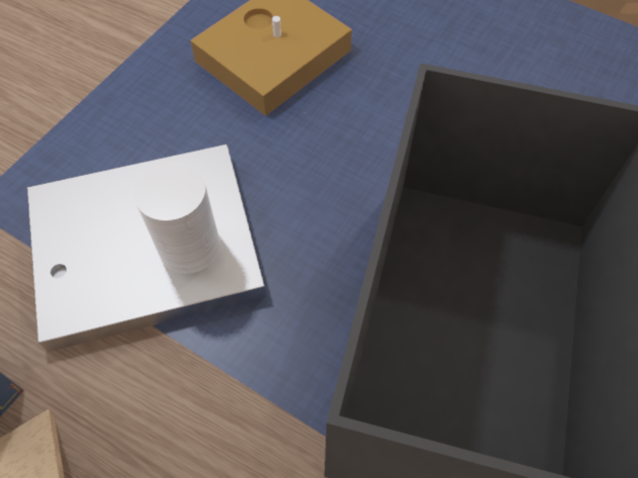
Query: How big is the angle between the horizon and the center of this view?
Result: 60 deg
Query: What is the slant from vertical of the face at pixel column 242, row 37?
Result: 90 deg
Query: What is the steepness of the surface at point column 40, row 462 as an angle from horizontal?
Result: 41 deg
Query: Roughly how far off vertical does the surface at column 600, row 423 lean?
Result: 0 deg
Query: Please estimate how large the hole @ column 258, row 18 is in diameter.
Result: 2.4 cm
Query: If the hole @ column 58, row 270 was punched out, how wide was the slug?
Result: 1.0 cm
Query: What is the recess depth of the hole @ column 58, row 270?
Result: 0.6 cm
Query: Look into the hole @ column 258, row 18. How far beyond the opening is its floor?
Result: 0.6 cm
